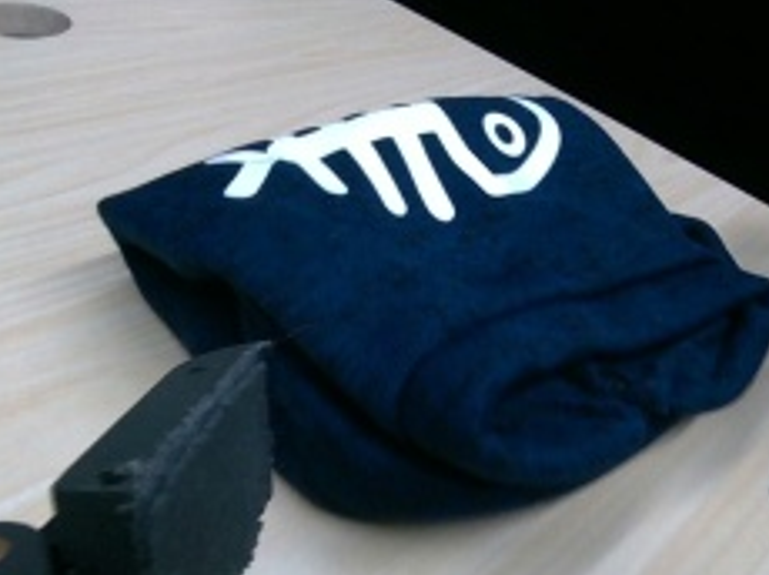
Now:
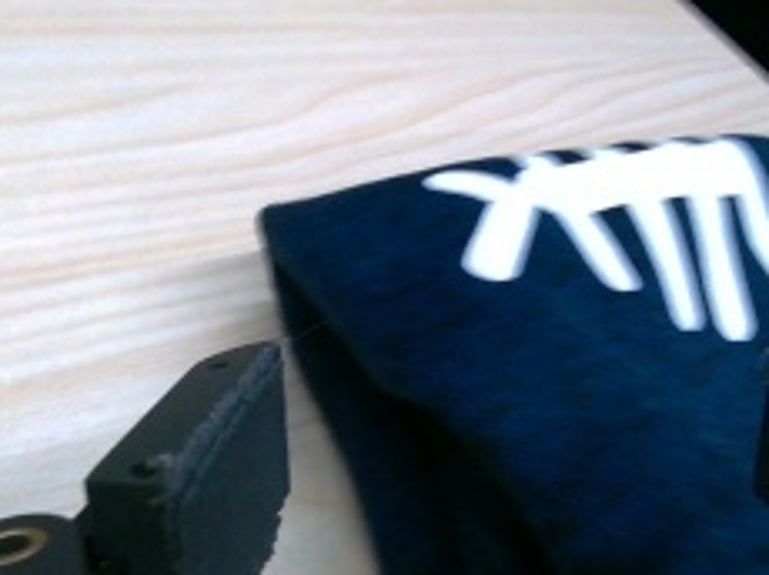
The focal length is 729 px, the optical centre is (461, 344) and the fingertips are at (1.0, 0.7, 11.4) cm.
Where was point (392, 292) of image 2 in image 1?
[184, 220]
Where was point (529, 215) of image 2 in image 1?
[272, 165]
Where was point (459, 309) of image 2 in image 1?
[224, 217]
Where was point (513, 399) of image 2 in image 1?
[274, 263]
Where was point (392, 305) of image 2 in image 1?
[185, 227]
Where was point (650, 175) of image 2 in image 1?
[363, 130]
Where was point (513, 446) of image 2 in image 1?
[280, 292]
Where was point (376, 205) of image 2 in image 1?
[173, 180]
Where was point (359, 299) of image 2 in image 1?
[165, 230]
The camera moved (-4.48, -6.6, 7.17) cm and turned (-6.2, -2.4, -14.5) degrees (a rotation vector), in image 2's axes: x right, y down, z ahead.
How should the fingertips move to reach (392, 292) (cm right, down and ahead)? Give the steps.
Same point in image 1: (184, 220)
Lens distortion: small
Corrected for the turn = (184, 220) rotated by (6.2, 2.4, 14.5) degrees = (261, 77)
Parallax in y = 77 - 292 = -215 px
Pixels from centre = 77 - 344 = -267 px
Depth = (focal length * move down - pixels from centre * move ahead) / parallax = (729 * (-6.6) - (-267) * 7.17) / (-215) = (-4811.4 - (-1914.39)) / (-215) = -2897.01 / (-215) = 13.5 cm
Right of the camera = (x - centre x) * depth / focal length = (392 - 461) * 13.5 / 729 = -1.3 cm
Down from the camera = (y - centre y) * depth / focal length = (292 - 344) * 13.5 / 729 = -1.0 cm
From the fingertips = (right, down, depth) - fingertips = (-1.3, -1.0, 13.5) - (1.0, 0.7, 11.4) = (-2.3, -1.7, 2.1) cm
Between the fingers? no
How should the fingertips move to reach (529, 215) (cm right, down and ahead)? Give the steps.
Same point in image 1: (272, 165)
Lens distortion: small
Corrected for the turn = (272, 165) rotated by (6.2, 2.4, 14.5) degrees = (360, 42)
Parallax in y = 42 - 215 = -173 px
Pixels from centre = 42 - 344 = -302 px
Depth = (focal length * move down - pixels from centre * move ahead) / parallax = (729 * (-6.6) - (-302) * 7.17) / (-173) = (-4811.4 - (-2165.34)) / (-173) = -2646.06 / (-173) = 15.3 cm
Right of the camera = (x - centre x) * depth / focal length = (529 - 461) * 15.3 / 729 = 1.4 cm
Down from the camera = (y - centre y) * depth / focal length = (215 - 344) * 15.3 / 729 = -2.7 cm
From the fingertips = (right, down, depth) - fingertips = (1.4, -2.7, 15.3) - (1.0, 0.7, 11.4) = (0.4, -3.4, 3.9) cm
Between the fingers? no
